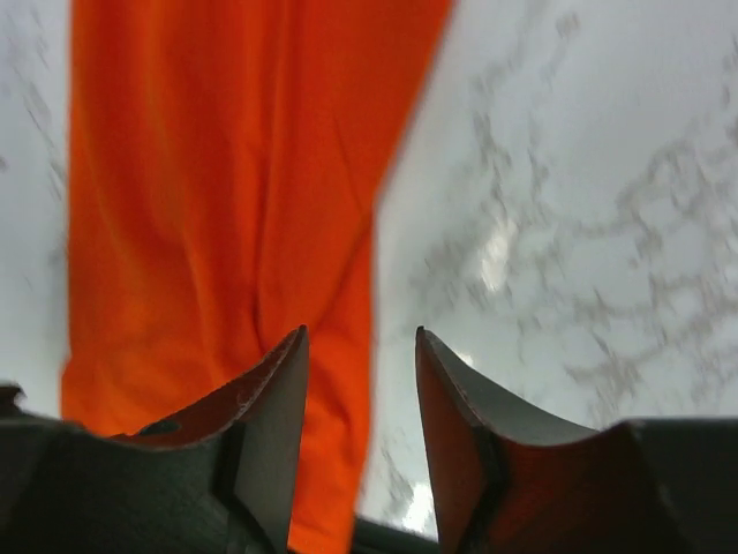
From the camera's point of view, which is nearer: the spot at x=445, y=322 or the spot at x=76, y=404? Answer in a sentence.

The nearer one is the spot at x=445, y=322.

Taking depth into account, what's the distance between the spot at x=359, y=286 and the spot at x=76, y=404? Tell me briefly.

~17.4 cm

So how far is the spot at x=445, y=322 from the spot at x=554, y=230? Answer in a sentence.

They're about 6.3 cm apart.

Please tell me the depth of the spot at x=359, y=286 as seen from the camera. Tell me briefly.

20.4 cm from the camera.

